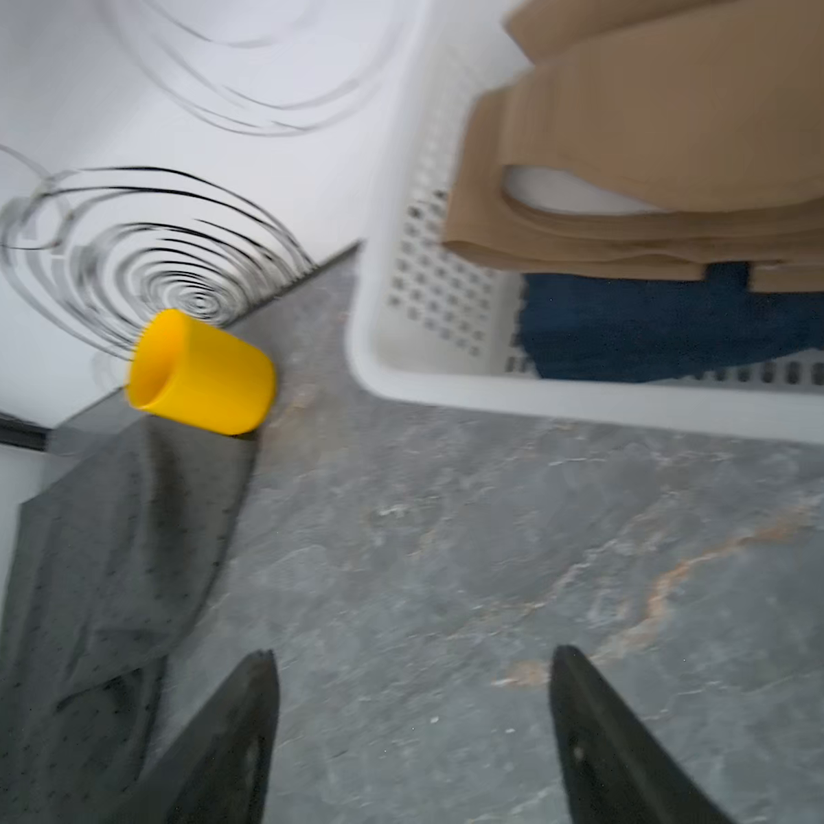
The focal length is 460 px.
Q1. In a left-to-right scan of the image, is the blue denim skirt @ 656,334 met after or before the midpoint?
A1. After

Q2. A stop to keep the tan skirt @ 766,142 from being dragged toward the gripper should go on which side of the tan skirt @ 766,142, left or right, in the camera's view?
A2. Left

